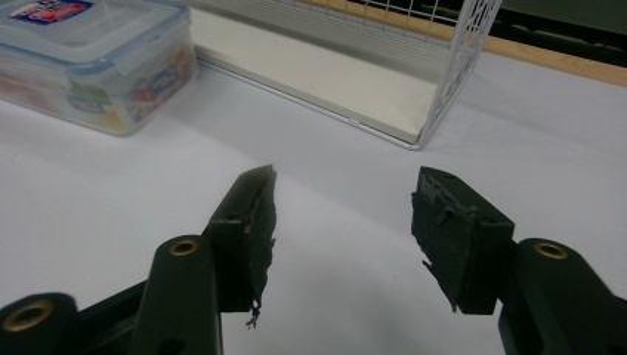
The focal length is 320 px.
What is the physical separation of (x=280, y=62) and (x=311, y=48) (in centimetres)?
4.4

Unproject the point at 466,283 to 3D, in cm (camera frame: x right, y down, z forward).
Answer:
(3.7, 2.5, 7.6)

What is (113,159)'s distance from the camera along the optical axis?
0.833 ft

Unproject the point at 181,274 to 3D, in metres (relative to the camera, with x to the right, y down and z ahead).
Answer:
(-0.026, 0.019, 0.063)

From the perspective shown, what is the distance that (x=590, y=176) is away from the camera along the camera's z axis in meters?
0.246

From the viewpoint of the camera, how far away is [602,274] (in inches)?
7.57

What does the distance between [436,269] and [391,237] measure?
12.1 cm

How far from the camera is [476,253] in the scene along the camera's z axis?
0.074 metres

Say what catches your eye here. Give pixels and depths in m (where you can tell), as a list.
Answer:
- container [89, 51]: 0.229 m
- wire rack [451, 82]
- white bottom board [318, 82]: 0.303 m

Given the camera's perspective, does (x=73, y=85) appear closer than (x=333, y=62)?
Yes

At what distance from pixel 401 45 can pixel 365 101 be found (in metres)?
0.116

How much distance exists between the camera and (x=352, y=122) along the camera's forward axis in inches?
10.96

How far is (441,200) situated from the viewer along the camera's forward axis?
3.41 inches

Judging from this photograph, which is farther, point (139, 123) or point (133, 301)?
point (139, 123)

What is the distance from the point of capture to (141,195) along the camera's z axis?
0.753ft

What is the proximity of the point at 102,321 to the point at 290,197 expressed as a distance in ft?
0.552

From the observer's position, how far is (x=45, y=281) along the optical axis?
0.187 meters

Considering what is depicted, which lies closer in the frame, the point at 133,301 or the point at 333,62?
the point at 133,301
